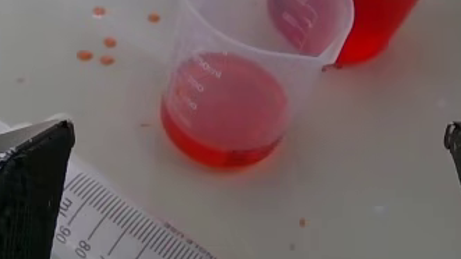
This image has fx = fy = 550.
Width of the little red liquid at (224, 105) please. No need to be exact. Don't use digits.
Sixty millimetres.
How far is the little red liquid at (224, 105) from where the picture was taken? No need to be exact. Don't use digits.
Two hundred forty-five millimetres.
